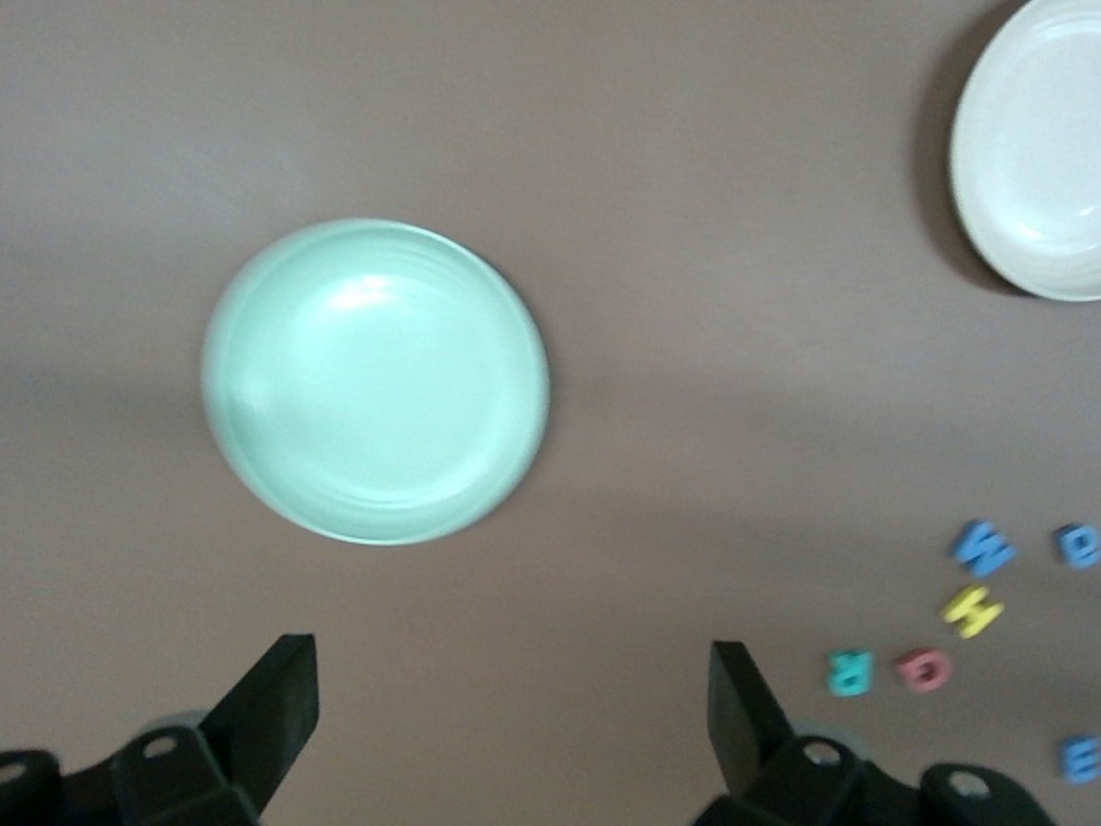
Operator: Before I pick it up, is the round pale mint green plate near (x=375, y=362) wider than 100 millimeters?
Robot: Yes.
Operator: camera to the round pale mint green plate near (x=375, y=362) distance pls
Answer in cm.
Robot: Roughly 42 centimeters.
